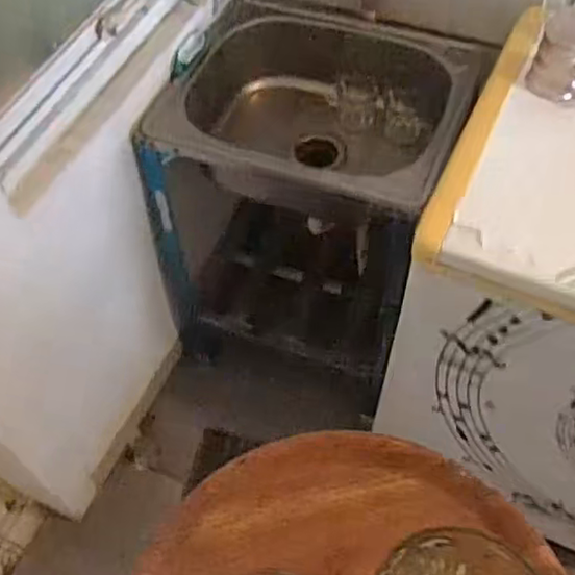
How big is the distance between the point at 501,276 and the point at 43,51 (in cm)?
69.9

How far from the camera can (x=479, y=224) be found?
865mm

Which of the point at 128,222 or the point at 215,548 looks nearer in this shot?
the point at 215,548

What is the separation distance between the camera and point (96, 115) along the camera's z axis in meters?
1.07

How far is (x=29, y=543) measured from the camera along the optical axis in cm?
148.0

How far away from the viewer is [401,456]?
0.49 m

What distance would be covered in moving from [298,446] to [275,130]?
931 mm

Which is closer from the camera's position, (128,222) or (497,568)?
(497,568)

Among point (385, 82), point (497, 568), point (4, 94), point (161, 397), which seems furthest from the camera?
point (161, 397)

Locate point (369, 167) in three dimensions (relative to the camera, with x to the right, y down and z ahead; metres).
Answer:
(0.152, -0.225, 1.308)

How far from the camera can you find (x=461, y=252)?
0.86 metres

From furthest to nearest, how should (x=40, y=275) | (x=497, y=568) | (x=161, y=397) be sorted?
1. (x=161, y=397)
2. (x=40, y=275)
3. (x=497, y=568)

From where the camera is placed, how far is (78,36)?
3.359 ft

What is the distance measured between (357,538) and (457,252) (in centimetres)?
47.4

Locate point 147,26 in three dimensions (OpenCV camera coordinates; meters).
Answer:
(-0.236, -0.436, 1.160)

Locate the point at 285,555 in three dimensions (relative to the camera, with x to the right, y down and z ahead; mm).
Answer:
(-1, 189, 473)

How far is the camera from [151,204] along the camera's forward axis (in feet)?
4.14

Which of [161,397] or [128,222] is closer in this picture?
[128,222]

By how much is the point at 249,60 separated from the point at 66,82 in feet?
1.23

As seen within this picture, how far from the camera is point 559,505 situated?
122.6cm

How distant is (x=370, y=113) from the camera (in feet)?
4.18

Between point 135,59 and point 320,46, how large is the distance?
0.33m

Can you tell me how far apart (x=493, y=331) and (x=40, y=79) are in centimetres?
73.1
